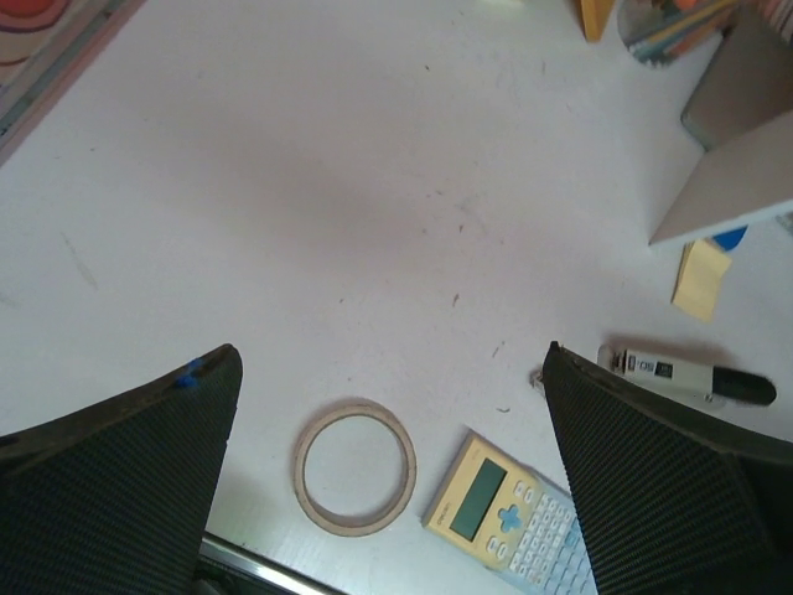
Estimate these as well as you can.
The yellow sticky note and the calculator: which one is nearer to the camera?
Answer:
That would be the calculator.
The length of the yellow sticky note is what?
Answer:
around 3.0 inches
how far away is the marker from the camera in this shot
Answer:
Approximately 16.5 inches.
